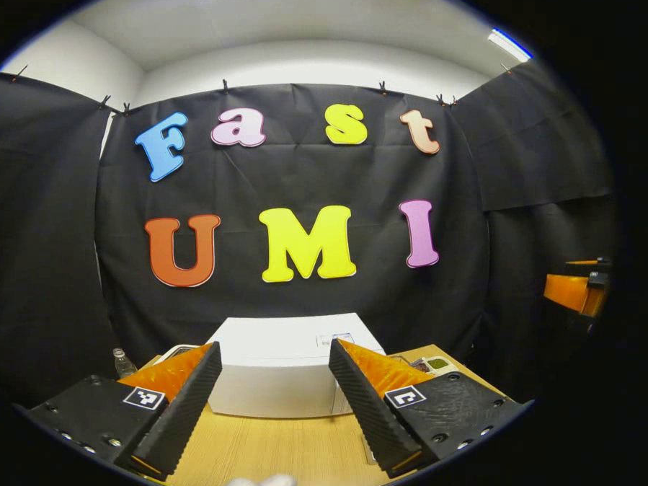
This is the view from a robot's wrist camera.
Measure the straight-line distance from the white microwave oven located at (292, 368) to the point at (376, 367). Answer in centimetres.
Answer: Around 35cm
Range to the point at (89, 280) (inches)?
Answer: Around 20in
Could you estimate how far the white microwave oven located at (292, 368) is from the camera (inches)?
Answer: Around 15in
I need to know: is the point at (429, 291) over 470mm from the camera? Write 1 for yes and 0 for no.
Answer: 1
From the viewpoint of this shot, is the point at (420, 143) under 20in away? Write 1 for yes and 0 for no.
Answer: 0
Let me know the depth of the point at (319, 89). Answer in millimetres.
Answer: Around 859mm
